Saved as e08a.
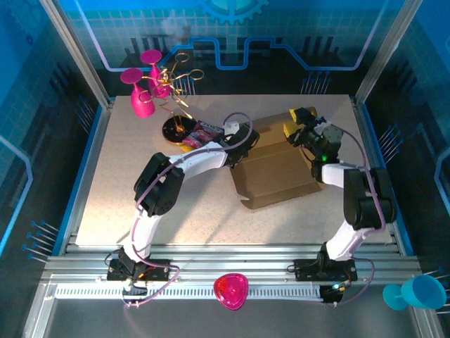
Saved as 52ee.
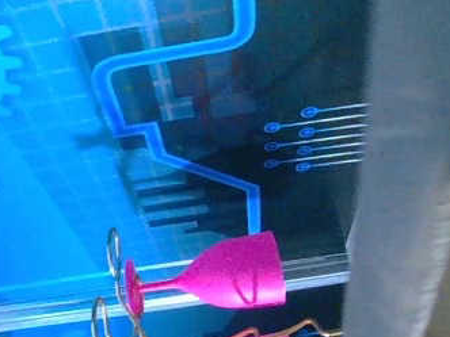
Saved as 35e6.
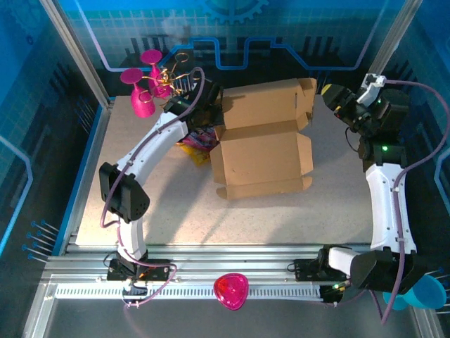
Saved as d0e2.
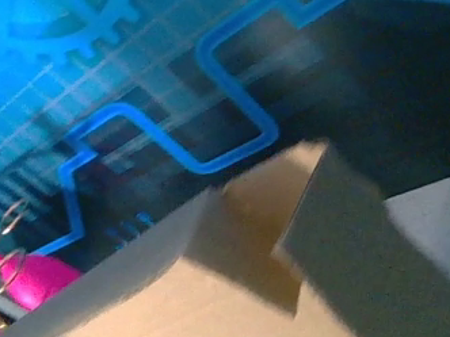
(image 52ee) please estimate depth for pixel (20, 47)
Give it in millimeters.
439 mm
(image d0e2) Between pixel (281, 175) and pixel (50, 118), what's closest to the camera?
pixel (281, 175)
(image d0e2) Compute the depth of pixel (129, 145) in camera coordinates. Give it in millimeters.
648 mm
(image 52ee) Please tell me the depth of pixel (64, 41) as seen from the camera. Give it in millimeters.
442 mm
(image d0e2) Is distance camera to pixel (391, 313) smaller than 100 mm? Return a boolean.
false
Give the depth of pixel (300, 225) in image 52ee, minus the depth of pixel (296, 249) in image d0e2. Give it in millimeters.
649 mm
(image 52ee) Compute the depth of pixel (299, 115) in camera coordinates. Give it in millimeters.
578 mm
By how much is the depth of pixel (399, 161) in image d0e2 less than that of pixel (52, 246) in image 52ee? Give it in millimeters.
157 mm
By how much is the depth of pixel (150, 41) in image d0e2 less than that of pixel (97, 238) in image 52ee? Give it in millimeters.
225 mm
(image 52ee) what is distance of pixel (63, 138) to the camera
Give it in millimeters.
553 mm
